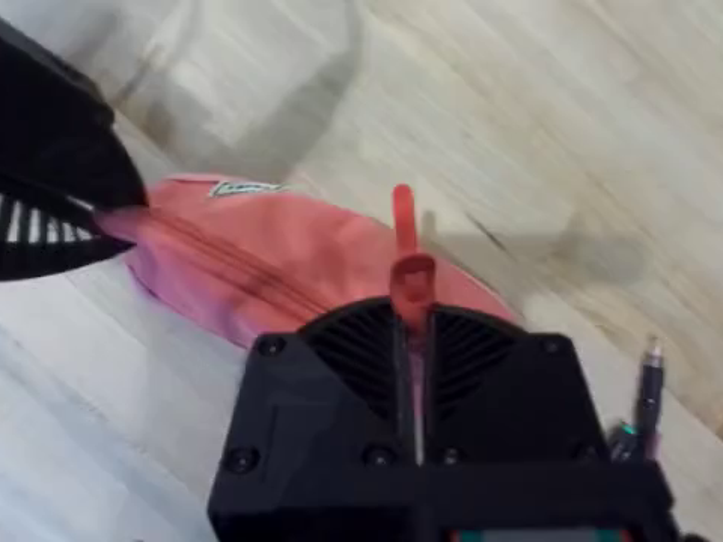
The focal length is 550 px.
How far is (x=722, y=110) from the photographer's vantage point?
0.306m

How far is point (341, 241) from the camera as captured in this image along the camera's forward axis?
0.774ft

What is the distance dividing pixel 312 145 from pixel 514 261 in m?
0.136

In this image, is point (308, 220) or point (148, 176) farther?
point (148, 176)

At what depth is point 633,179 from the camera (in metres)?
0.311

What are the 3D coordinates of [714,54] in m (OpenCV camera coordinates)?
(0.208, -0.128, 0.306)

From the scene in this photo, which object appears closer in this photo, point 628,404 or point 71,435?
point 628,404

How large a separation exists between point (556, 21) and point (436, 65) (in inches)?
2.96

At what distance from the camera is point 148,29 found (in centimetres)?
32.9

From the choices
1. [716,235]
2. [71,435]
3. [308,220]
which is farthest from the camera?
[71,435]

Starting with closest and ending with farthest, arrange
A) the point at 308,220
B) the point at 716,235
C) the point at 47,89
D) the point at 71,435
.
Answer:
the point at 47,89 < the point at 308,220 < the point at 716,235 < the point at 71,435

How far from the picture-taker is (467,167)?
1.042 feet

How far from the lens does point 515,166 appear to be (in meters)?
0.316

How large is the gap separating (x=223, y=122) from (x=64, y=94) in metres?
0.141

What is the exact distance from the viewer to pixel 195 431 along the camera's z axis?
0.331 m

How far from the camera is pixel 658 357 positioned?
0.308m

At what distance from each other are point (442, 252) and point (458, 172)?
48mm

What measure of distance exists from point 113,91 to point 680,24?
33.3 cm

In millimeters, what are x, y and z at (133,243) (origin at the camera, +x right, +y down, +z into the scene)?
(-97, -12, 244)

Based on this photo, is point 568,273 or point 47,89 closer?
point 47,89

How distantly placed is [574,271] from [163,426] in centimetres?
25.6

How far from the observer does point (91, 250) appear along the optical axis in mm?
238

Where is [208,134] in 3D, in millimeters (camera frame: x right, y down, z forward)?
(-88, -79, 328)
